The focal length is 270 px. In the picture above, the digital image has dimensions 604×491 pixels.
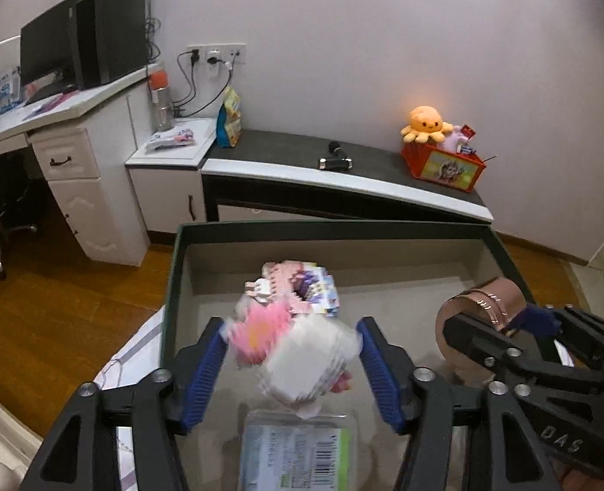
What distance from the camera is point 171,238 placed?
1083 millimetres

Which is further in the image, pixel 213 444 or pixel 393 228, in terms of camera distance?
pixel 393 228

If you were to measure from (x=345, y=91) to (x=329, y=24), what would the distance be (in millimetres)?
299

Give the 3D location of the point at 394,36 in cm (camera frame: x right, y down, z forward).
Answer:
(37.2, -81.9, 76.8)

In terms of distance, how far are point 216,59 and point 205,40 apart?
0.10 meters

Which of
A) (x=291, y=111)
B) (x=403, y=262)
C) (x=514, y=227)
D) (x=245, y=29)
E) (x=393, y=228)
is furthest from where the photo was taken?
(x=514, y=227)

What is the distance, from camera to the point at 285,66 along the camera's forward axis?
89.5 cm

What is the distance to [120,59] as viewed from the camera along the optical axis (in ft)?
1.99

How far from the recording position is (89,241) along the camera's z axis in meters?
0.87

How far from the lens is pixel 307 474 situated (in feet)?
0.31

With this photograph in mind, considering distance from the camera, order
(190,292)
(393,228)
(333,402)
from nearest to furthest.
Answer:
(333,402), (190,292), (393,228)

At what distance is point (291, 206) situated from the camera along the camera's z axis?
0.94 meters

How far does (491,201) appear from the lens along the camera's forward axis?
1.30 metres

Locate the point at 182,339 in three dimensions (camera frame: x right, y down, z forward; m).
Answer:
(-0.072, 0.056, 0.143)

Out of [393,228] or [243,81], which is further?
[243,81]

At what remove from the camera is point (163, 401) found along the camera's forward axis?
0.203 feet

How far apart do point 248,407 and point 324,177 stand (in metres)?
0.83

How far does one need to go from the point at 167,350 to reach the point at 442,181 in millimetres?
1161

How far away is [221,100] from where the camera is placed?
0.98 m

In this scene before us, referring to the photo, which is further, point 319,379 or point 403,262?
point 403,262

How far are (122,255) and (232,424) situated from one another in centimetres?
108.9

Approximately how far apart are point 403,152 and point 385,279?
1075 mm

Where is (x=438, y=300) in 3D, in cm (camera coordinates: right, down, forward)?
(12.6, 4.9, 22.1)
